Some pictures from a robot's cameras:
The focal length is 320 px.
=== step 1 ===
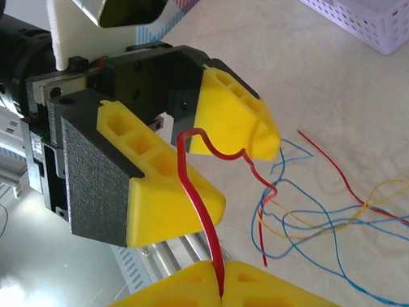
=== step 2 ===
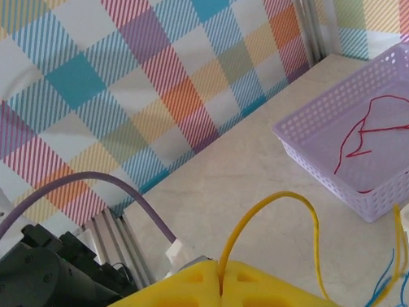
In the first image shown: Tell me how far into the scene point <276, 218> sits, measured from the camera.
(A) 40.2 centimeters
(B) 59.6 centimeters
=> (A)
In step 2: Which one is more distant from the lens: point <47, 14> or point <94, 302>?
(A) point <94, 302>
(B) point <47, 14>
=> (B)
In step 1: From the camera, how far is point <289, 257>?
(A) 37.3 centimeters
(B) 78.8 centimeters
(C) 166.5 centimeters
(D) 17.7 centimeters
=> (A)
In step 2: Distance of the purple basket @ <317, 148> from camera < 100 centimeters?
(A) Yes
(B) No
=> (A)
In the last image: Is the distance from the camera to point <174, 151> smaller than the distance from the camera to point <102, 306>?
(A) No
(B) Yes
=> (A)
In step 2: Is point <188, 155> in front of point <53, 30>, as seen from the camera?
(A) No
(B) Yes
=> (A)
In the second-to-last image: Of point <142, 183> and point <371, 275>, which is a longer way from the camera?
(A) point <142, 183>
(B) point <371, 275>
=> (B)
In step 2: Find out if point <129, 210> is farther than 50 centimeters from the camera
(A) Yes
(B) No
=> (A)
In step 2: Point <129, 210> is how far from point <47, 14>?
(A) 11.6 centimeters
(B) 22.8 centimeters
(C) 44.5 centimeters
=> (C)
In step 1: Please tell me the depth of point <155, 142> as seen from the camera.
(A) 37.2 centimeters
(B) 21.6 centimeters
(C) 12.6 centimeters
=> (C)
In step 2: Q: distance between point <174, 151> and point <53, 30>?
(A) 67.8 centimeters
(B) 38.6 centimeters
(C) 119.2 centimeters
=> (B)
